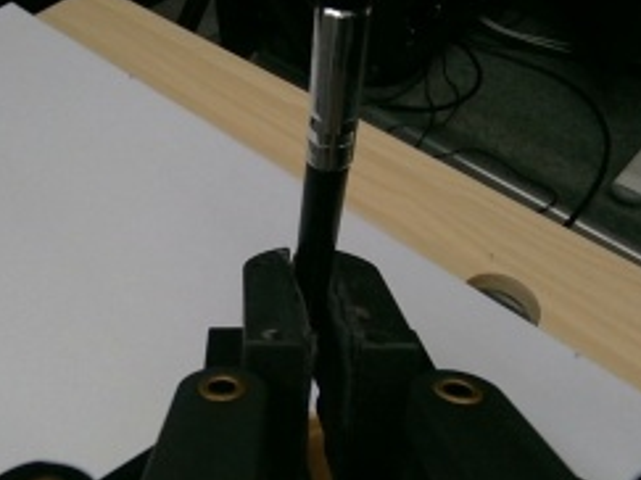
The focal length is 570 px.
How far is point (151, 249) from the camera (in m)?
0.38
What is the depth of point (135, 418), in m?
0.31
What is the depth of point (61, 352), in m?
0.34
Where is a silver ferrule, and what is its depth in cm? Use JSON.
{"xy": [338, 25], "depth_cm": 7.0}
